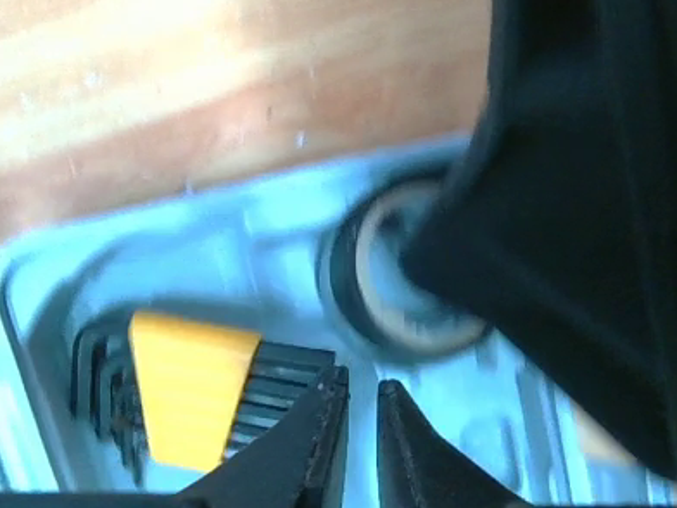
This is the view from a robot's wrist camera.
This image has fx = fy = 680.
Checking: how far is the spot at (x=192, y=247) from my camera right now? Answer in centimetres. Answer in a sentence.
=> From the viewpoint of this photo, the spot at (x=192, y=247) is 16.2 centimeters away.
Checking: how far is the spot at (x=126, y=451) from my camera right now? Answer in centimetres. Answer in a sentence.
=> From the viewpoint of this photo, the spot at (x=126, y=451) is 16.1 centimeters away.
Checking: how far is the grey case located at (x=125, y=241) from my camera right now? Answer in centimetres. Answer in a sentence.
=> From the viewpoint of this photo, the grey case located at (x=125, y=241) is 14.9 centimeters away.
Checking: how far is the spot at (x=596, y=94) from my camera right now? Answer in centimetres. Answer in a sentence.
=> From the viewpoint of this photo, the spot at (x=596, y=94) is 7.4 centimeters away.
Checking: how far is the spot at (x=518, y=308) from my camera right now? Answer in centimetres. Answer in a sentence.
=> From the viewpoint of this photo, the spot at (x=518, y=308) is 12.5 centimeters away.
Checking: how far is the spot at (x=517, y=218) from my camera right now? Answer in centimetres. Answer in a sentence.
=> From the viewpoint of this photo, the spot at (x=517, y=218) is 10.8 centimeters away.
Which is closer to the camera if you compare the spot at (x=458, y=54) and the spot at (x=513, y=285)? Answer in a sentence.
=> Between the spot at (x=458, y=54) and the spot at (x=513, y=285), the one more in the foreground is the spot at (x=513, y=285).
